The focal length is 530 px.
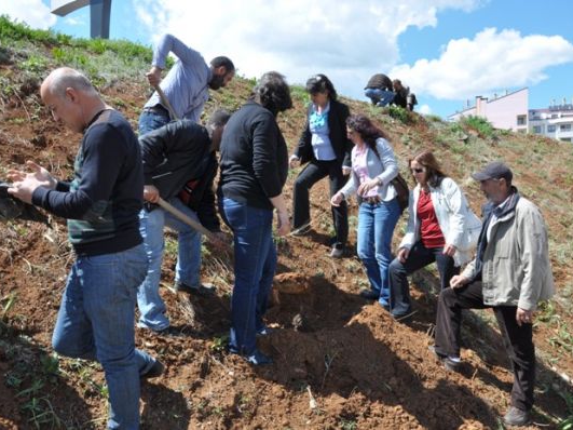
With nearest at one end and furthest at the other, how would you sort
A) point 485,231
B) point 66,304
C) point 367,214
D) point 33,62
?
1. point 66,304
2. point 485,231
3. point 367,214
4. point 33,62

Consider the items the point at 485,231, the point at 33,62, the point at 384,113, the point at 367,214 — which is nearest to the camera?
the point at 485,231

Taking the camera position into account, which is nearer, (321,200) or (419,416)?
(419,416)

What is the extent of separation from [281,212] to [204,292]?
1.20m

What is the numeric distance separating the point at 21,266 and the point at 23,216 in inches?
47.6

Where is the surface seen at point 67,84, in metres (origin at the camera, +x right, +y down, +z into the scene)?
(-0.96, -0.57, 2.33)

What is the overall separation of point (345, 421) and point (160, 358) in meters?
1.30

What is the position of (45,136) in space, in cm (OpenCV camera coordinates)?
(-247, -80, 544)

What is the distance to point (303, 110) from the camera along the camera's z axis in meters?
10.2

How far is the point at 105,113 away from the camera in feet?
7.75

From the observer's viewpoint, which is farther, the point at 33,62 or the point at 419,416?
the point at 33,62

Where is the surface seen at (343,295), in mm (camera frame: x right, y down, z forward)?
(542, 762, 5020)

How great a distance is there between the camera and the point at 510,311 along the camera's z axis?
3.70 metres

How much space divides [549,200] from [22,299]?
1035 centimetres

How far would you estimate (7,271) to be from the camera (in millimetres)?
3721

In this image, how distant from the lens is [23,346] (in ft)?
10.7

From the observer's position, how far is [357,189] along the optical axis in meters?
4.93

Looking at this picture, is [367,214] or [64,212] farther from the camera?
[367,214]

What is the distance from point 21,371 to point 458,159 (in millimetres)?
10156

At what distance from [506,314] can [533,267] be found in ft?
1.39

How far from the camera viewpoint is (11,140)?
5.10 metres

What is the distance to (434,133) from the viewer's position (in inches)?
482

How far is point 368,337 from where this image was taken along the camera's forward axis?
427 centimetres
